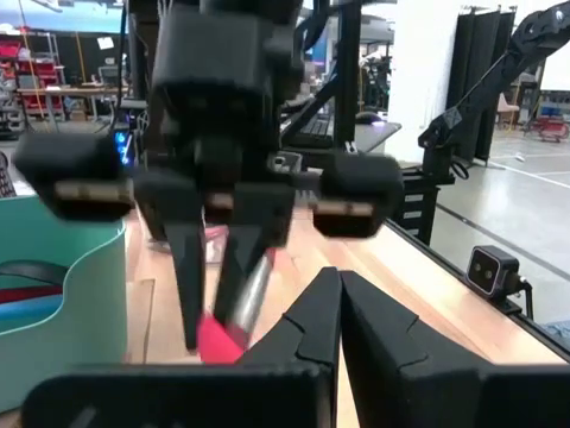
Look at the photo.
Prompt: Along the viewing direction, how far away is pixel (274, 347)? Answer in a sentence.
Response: The depth of pixel (274, 347) is 63 millimeters.

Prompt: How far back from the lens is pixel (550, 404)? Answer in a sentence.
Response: In camera coordinates, pixel (550, 404) has a depth of 34 millimeters.

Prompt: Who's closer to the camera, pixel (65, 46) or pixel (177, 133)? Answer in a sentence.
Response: Between pixel (65, 46) and pixel (177, 133), the one that comes first in depth is pixel (177, 133).

